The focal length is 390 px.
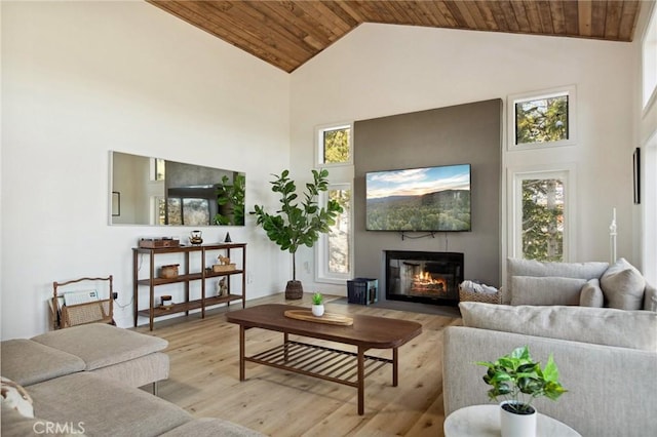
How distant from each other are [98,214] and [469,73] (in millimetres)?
5169

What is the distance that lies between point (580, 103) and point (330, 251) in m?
4.28

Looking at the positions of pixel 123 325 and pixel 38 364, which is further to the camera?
pixel 123 325

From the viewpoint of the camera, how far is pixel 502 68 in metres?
5.34

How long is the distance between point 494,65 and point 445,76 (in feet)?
2.22

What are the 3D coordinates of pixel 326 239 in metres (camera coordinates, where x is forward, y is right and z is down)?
(7.00, -0.03, 0.38)

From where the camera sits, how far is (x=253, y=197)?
6523 millimetres

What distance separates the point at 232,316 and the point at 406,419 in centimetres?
152

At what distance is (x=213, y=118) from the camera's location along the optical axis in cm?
578

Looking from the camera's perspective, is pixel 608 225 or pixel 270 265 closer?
pixel 608 225

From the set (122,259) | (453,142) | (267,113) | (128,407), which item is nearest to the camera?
(128,407)

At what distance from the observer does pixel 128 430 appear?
4.86 ft

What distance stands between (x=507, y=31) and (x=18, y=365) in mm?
6104

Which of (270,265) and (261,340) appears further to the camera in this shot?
(270,265)

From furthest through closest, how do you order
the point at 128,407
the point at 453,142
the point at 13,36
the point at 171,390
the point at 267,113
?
the point at 267,113 → the point at 453,142 → the point at 13,36 → the point at 171,390 → the point at 128,407

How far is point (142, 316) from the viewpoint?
15.5 feet

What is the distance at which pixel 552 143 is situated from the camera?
5.01 m

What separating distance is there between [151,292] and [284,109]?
4141 millimetres

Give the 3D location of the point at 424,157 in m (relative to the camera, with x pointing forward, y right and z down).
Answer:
(5.86, 1.45, -0.92)

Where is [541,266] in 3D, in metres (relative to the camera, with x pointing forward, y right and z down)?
(3.21, 1.76, 0.39)

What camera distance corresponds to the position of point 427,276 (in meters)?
5.90

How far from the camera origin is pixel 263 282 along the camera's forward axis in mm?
6668

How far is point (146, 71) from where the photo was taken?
4879 mm
